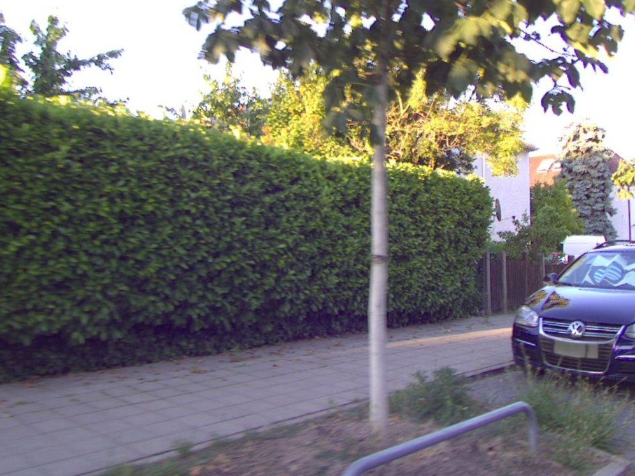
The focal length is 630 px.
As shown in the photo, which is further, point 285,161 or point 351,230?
point 351,230

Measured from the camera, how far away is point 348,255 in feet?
29.0

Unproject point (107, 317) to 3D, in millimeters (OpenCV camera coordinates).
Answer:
(-2132, 775, 6265)

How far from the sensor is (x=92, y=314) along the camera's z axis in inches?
244

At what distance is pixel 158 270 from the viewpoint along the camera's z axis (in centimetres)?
665

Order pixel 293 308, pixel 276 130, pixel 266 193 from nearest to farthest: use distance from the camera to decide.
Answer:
pixel 266 193, pixel 293 308, pixel 276 130

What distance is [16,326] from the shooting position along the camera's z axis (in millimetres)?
5572

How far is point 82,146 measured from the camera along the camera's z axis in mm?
5877

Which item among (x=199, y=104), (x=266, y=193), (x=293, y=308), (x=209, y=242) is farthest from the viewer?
(x=199, y=104)

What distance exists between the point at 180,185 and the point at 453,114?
381 inches

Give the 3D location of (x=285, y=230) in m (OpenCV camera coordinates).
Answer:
(-0.41, -0.10, 7.95)

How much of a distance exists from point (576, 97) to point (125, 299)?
4.51m

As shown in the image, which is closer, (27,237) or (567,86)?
(567,86)

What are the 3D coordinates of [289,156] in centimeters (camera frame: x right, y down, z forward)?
(-37, -99, 803)

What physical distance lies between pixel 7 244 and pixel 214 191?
7.83ft

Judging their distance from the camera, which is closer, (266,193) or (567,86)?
(567,86)

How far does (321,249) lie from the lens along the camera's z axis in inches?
331

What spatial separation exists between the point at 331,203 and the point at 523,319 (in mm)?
2962

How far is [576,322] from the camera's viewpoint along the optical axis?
247 inches

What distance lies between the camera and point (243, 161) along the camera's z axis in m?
7.44

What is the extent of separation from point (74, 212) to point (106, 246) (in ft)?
1.57

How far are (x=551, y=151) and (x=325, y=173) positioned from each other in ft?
159

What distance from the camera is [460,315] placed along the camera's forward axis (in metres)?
12.4
